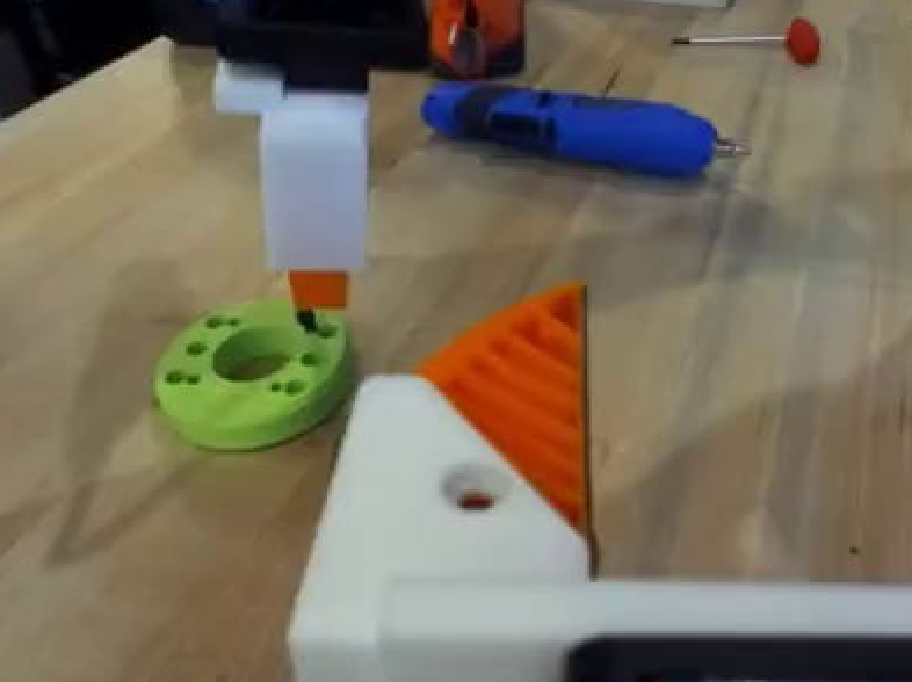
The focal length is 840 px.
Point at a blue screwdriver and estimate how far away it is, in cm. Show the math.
Pixel: (637, 135)
Endpoints: (426, 100), (746, 153)
Size in the image = sqrt((746 - 426)**2 + (153 - 100)**2) = 324 px
Physical size ~ 22.4 cm
Distance from the camera = focal length * physical size / size in the image = 840 * 22.4 / 324 = 58.1 cm
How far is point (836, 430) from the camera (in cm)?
38.3
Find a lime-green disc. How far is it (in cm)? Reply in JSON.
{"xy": [254, 379], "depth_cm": 40.9}
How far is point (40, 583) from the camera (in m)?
0.324
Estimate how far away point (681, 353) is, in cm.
42.5
